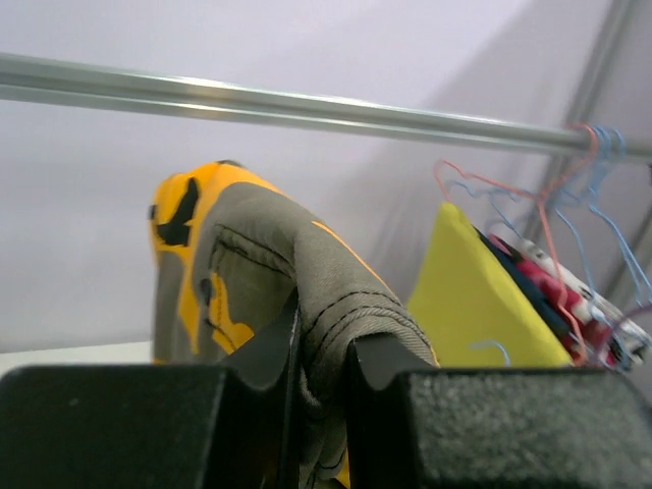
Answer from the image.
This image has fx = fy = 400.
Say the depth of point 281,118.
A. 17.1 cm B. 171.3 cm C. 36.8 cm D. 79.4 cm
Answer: C
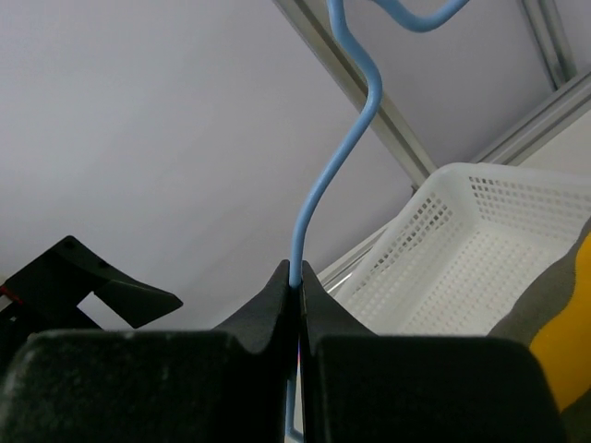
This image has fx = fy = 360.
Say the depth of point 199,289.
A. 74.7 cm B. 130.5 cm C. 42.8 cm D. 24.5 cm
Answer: A
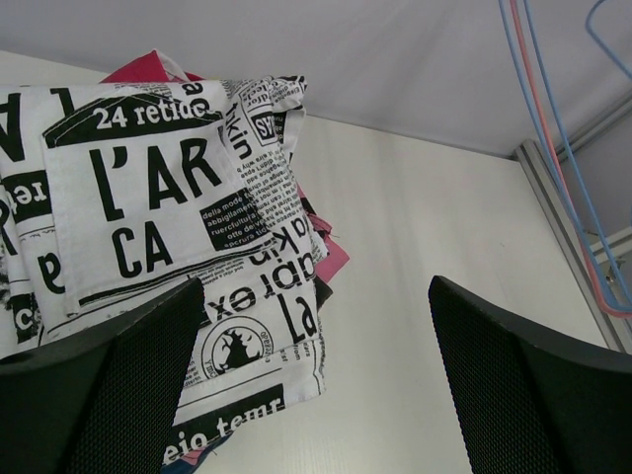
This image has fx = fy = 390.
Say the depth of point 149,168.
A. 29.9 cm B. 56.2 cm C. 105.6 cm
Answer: A
